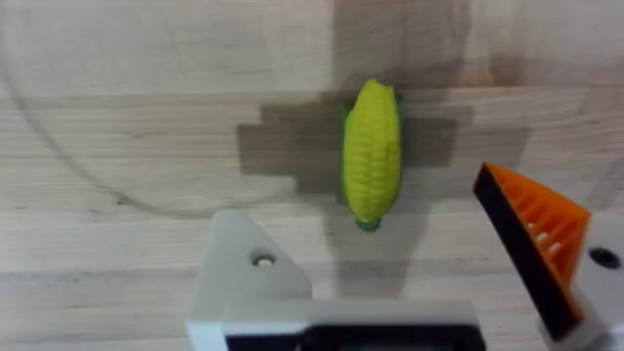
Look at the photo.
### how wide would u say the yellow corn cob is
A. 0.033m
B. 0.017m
A

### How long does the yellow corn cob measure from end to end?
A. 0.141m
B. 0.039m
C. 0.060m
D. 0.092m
D

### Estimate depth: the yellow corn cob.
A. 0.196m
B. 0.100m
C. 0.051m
A

